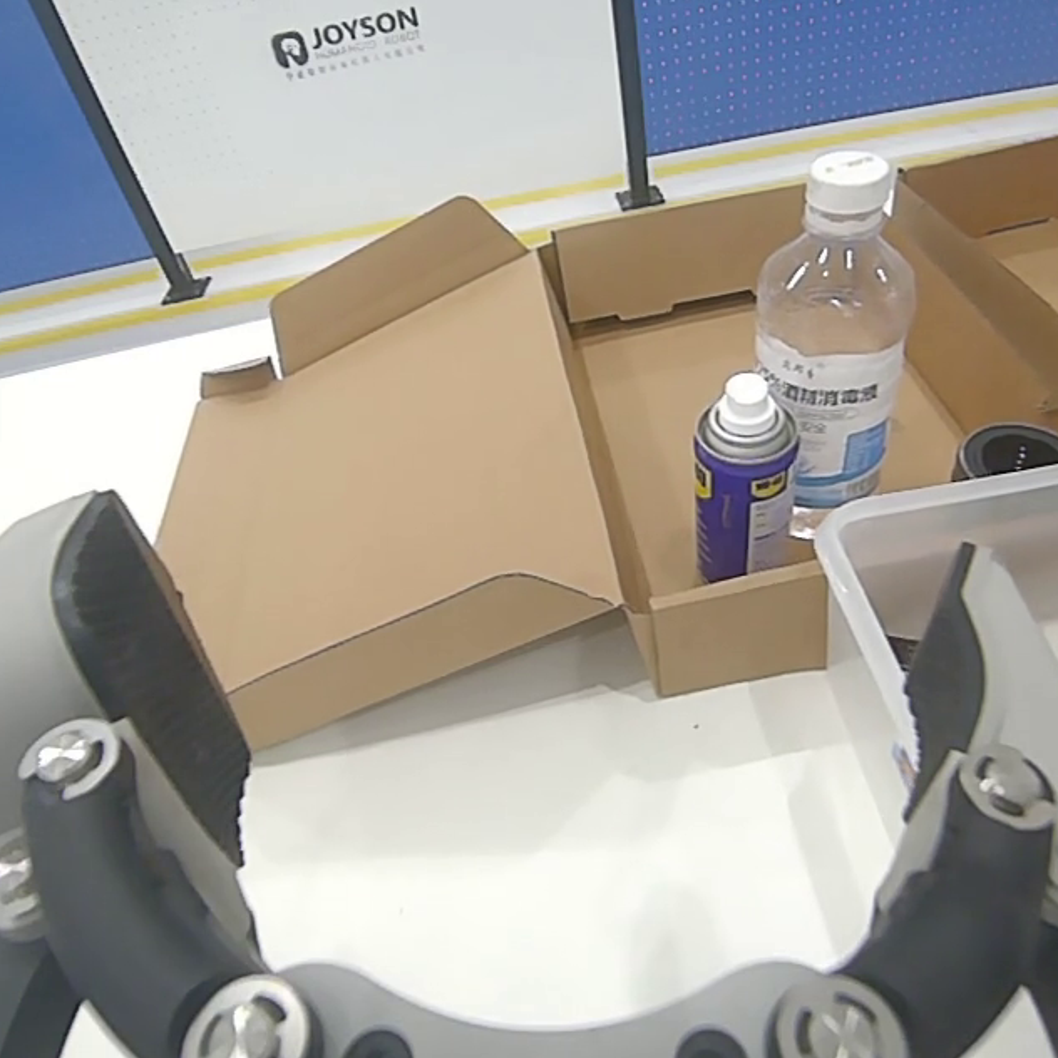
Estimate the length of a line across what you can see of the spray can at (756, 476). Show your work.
Physical span ≈ 4.0 cm
Edges: (694, 479), (790, 475)
Span in pixels = sqrt((790 - 694)^2 + (479 - 475)^2) = 96 px
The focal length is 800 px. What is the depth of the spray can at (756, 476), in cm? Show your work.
Distance from the camera = focal length * physical span / span in pixels = 800 * 4.0 / 96 = 33.3 cm
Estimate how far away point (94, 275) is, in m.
2.622
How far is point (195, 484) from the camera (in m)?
0.512
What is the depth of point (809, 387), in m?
0.344
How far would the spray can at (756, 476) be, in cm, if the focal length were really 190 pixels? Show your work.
Distance from the camera = focal length * physical span / span in pixels = 190 * 4.0 / 96 = 7.9 cm
